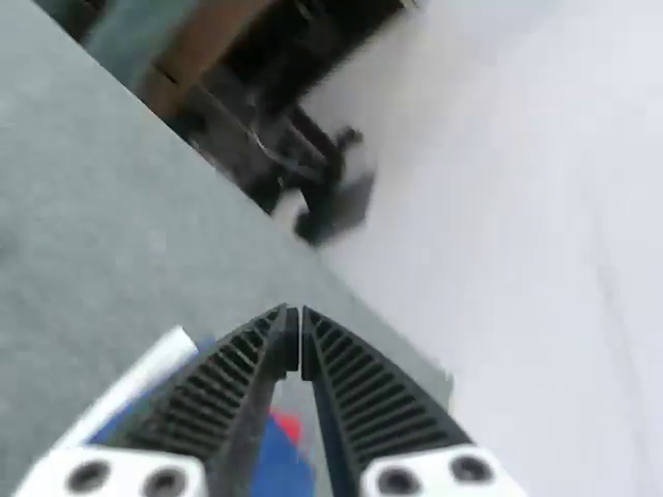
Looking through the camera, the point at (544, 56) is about 38.7 in away.
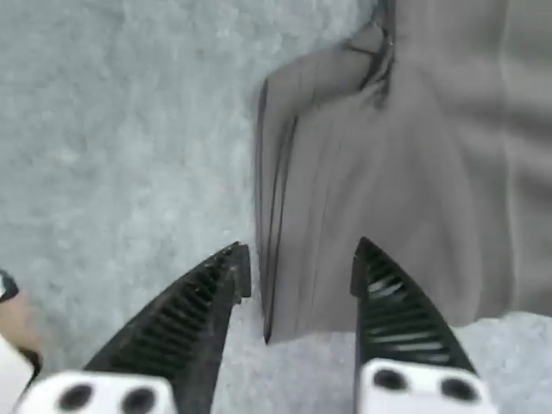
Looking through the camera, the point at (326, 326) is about 7.9 in away.
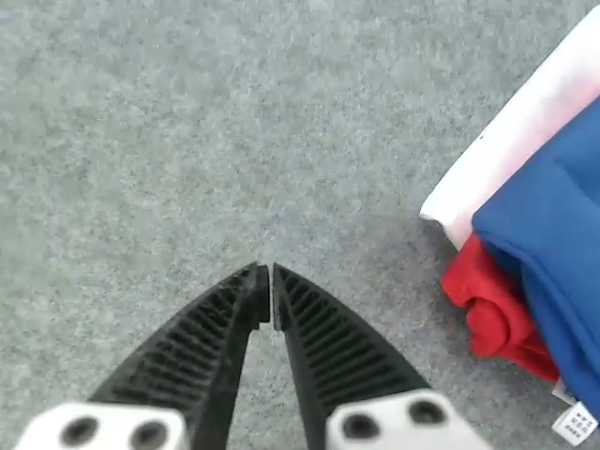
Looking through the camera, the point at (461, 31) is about 8.3 in away.
